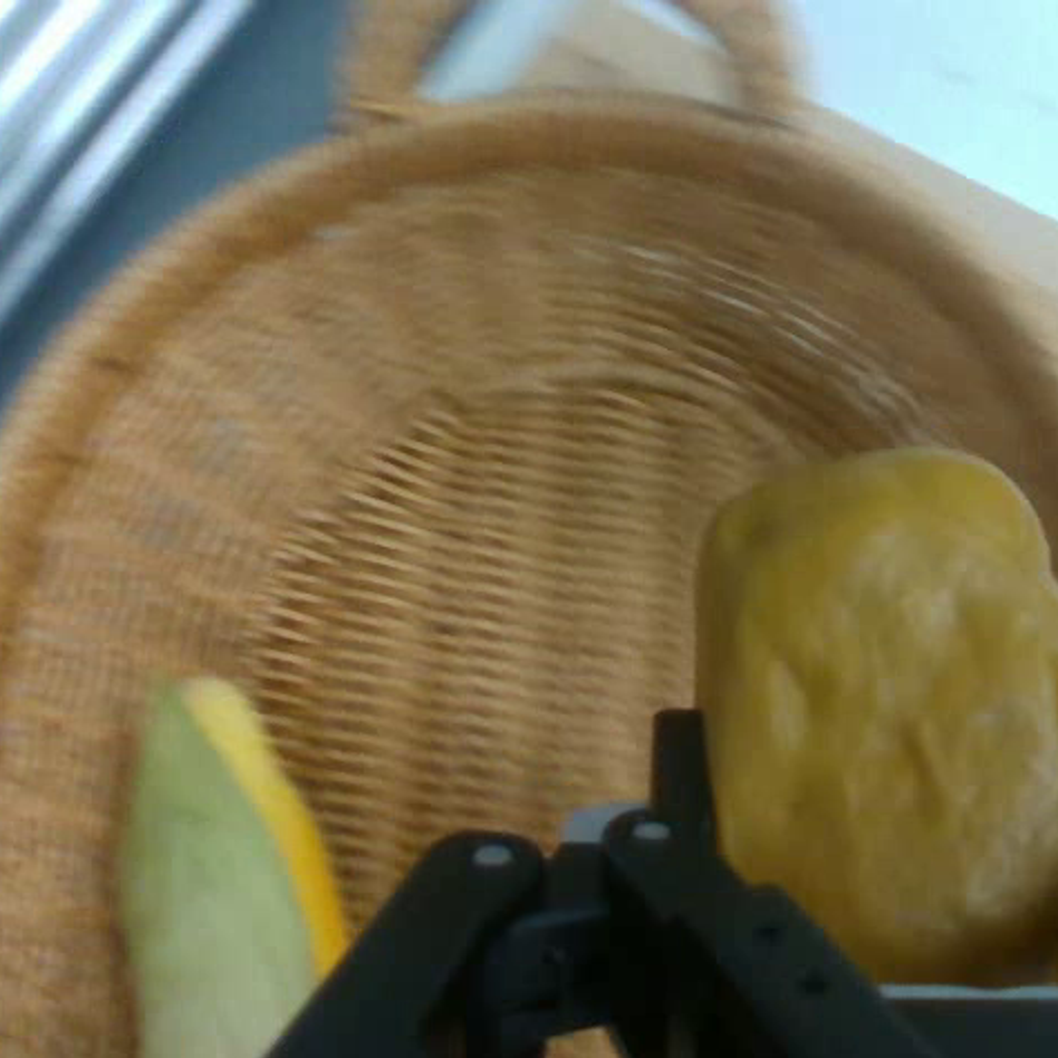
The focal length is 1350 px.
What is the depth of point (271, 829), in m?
0.31
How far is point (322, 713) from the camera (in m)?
0.36
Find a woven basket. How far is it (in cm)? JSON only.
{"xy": [489, 512], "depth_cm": 36.9}
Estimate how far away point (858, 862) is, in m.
0.14
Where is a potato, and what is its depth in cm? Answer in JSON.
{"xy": [898, 704], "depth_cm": 14.8}
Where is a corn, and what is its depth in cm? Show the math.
Position in the image: (224, 882)
Opposite edges: (118, 888), (329, 861)
Apparent span = sqrt((329 - 118)**2 + (888 - 861)**2) = 213 px
Actual span ~ 4.7 cm
Distance = focal length * actual span / apparent span = 1350 * 4.7 / 213 = 29.8 cm
